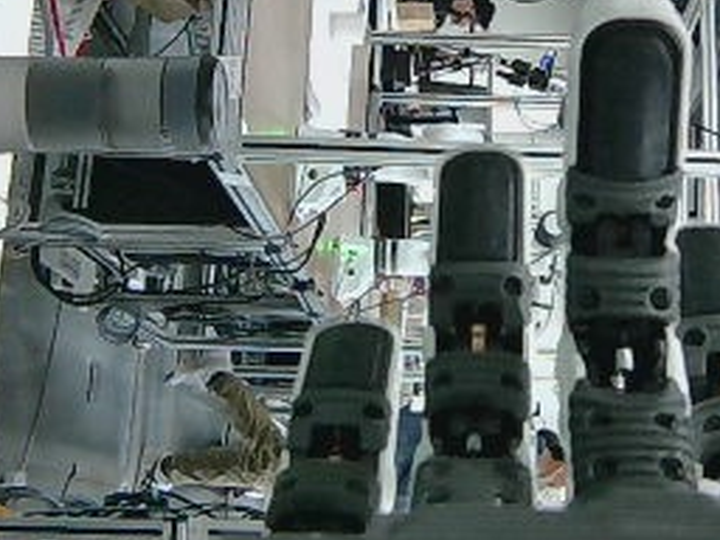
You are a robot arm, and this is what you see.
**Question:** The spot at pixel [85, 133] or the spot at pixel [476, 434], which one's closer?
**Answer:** spot at pixel [476, 434]

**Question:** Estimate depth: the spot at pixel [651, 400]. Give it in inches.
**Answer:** 8.4

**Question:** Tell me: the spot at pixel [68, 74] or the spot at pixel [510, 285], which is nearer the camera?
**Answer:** spot at pixel [510, 285]

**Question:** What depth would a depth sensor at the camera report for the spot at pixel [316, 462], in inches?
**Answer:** 9.3

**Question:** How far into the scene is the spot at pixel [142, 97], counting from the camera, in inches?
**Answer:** 38.0

